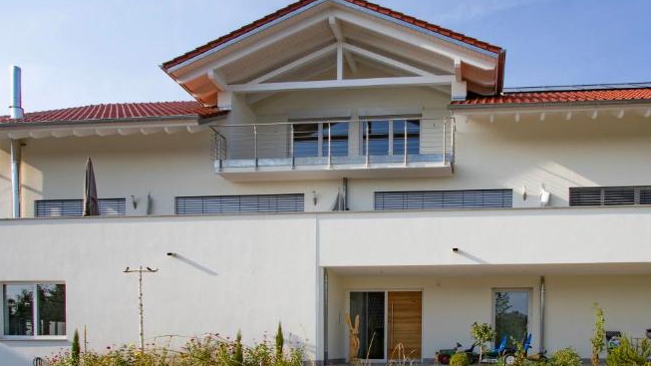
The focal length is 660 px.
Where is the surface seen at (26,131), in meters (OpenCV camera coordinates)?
(-7.71, -1.33, 17.27)

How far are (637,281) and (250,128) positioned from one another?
35.5 feet

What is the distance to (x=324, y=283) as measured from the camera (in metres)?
14.9

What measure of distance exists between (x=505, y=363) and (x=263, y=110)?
379 inches

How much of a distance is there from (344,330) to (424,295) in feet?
7.29

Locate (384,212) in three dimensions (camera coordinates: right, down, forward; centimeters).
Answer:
(130, 66, 1449)

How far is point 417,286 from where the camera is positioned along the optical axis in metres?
16.8

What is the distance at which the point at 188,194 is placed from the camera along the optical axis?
1778 centimetres

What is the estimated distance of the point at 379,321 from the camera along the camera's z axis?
17.1 metres

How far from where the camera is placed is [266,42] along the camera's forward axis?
56.5 ft

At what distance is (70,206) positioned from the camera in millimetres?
18125

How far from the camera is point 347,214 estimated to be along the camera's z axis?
48.0ft

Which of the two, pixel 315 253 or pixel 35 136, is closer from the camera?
pixel 315 253

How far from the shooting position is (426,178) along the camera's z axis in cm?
1719

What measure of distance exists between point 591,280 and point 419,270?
14.9ft

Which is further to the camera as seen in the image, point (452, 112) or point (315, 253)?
point (452, 112)

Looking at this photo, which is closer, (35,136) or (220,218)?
(220,218)

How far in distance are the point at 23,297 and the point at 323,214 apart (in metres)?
7.27

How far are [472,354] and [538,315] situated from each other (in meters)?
2.18

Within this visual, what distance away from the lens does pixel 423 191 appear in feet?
56.6

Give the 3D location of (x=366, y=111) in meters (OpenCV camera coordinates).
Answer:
(1.13, -1.97, 18.24)
